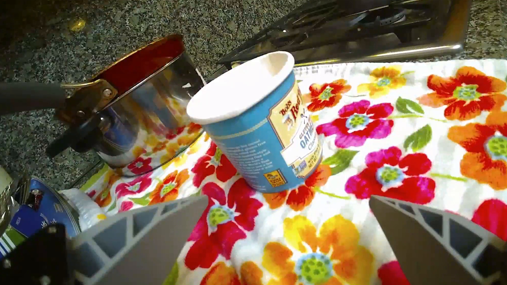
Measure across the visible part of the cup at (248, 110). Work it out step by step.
Real span ≈ 11.2 cm
Endpoints: (234, 67), (274, 191)
Apparent span = √((274 - 234)² + (191 - 67)²) = 130 px
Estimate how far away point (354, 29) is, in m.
0.390
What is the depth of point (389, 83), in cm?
24.4
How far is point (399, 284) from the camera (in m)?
0.106
